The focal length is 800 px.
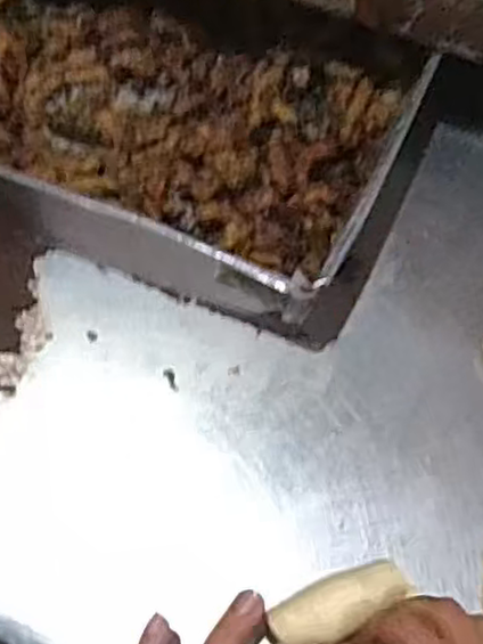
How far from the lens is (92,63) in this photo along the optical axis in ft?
1.967

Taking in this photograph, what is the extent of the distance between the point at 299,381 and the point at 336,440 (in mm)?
45

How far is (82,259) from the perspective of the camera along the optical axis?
0.541 metres

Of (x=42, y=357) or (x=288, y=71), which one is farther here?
(x=288, y=71)

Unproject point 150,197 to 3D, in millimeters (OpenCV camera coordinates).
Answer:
(-63, -86, 550)

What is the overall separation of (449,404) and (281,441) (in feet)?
0.357

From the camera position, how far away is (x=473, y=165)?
58.4cm

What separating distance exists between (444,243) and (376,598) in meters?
0.249

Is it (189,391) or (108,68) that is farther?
(108,68)

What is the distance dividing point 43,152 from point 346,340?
25.1 cm

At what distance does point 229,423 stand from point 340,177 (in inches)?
7.26

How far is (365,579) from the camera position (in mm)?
437

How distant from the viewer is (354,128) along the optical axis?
0.562m

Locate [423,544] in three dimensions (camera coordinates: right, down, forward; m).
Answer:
(0.105, 0.129, 0.469)

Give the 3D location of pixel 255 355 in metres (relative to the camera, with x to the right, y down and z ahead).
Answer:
(0.009, 0.022, 0.520)

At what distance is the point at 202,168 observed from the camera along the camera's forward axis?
0.552 metres

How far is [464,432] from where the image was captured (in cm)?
50.2

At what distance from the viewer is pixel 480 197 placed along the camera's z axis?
573 mm

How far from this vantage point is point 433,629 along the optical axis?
1.320ft

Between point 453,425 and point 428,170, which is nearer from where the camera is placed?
point 453,425

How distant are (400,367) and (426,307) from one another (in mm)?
48
